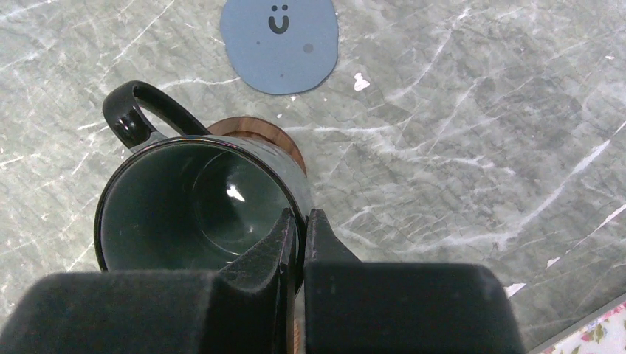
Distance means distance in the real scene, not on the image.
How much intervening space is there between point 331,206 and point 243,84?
0.108m

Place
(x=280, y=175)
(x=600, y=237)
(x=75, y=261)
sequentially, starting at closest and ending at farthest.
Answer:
(x=280, y=175)
(x=600, y=237)
(x=75, y=261)

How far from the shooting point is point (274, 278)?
0.225 ft

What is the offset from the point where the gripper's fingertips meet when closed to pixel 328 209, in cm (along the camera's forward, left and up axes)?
(7.8, -1.2, -0.6)

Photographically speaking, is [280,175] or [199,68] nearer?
[280,175]

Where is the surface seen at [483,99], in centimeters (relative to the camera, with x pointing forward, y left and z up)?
(22.0, -11.4, 5.3)

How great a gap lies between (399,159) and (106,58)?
0.229 meters

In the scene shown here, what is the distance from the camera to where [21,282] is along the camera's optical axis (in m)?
0.243

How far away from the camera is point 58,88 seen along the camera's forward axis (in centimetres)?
24.0

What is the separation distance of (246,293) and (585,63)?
0.898 ft

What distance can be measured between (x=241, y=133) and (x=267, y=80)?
4.2cm

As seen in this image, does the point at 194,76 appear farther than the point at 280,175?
Yes

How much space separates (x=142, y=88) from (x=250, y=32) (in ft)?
0.364

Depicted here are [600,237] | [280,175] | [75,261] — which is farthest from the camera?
[75,261]

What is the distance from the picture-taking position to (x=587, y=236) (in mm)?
216

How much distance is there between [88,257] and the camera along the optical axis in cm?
23.9

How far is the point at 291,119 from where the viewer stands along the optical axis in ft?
0.750

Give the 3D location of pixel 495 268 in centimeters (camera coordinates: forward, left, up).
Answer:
(22.0, -12.3, -6.4)

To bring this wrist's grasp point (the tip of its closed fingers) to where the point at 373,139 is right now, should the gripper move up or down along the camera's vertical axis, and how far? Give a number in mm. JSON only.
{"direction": "up", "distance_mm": 44}

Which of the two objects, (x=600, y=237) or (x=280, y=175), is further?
(x=600, y=237)

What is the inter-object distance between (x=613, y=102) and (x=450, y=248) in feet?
0.484

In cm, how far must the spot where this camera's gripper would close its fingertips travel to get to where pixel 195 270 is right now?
7.3

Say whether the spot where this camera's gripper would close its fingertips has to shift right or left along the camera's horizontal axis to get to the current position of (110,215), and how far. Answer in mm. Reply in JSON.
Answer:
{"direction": "left", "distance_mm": 83}

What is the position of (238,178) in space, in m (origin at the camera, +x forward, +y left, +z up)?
(0.196, 0.049, -0.002)

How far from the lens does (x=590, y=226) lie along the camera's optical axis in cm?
21.6

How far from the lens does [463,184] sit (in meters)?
0.221

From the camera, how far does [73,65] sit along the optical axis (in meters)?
0.239
